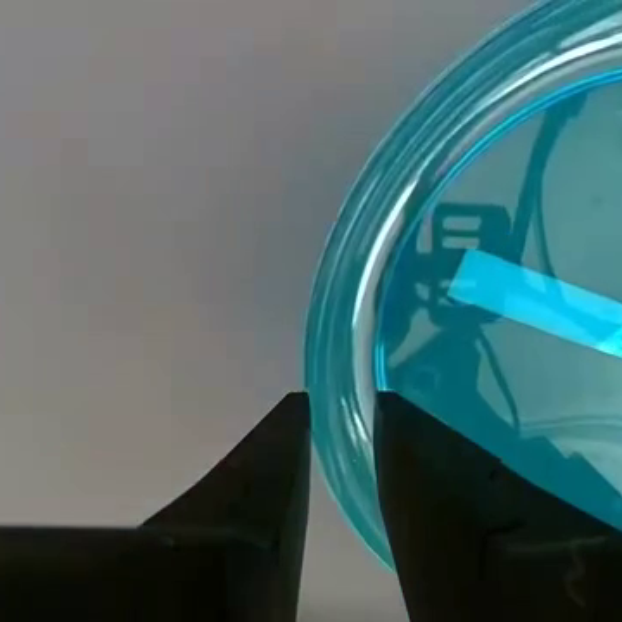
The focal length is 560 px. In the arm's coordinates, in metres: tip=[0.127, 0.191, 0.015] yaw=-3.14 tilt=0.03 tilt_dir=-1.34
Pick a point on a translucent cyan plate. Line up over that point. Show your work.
Translucent cyan plate: at (576, 282)
Spot straight below the gripper: (331, 369)
Gap right in the picture ≈ 0.057 m
Gap up in the picture ≈ 0.019 m
Picture right, in the arm's axes = (cos(yaw), sin(yaw)) = (cos(-3.14), sin(-3.14)) = (-1.000, -0.002)
Picture up, in the arm's axes = (-sin(yaw), cos(yaw)) = (0.002, -1.000)
Move = gap right × picture right + gap up × picture up = 0.057 × (-1.000, -0.002) + 0.019 × (0.002, -1.000) = (-0.057, -0.019) m
New position = tip + move = (0.127, 0.191) + (-0.057, -0.019) = (0.070, 0.172) m
Length of the move = √((-0.057)² + (-0.019)²) = 0.060 m
Lined up before the move (within 0.02 m)? 0.060 ≥ 0.02, so no
